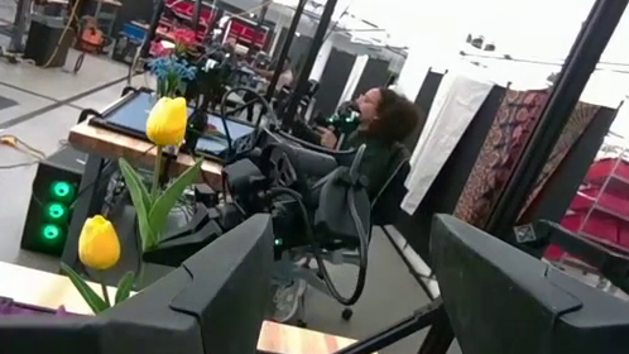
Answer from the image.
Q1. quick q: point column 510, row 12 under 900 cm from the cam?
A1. Yes

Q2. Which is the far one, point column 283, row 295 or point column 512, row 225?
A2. point column 283, row 295

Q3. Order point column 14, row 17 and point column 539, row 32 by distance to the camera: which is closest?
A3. point column 539, row 32

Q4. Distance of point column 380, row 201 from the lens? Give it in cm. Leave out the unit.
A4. 224

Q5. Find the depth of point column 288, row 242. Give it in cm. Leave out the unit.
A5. 47

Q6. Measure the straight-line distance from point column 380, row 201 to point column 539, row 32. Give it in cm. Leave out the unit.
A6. 282

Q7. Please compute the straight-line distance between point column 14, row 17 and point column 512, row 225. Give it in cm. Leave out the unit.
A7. 611

